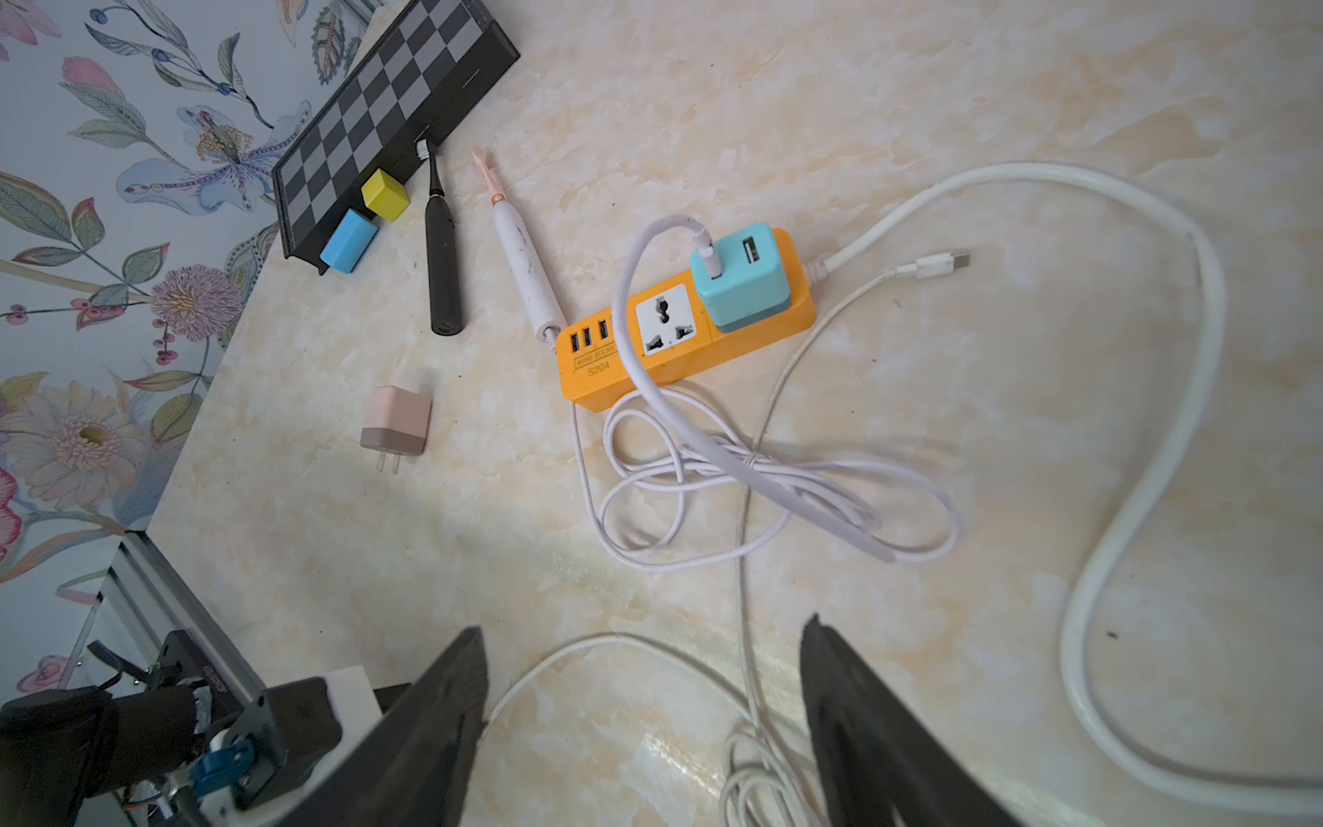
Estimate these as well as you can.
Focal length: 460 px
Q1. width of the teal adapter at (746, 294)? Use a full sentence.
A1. The true width of the teal adapter at (746, 294) is 39 millimetres.

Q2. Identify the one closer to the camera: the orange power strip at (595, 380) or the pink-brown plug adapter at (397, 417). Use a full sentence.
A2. In this photo, of the orange power strip at (595, 380) and the pink-brown plug adapter at (397, 417), the one closer to the camera is the orange power strip.

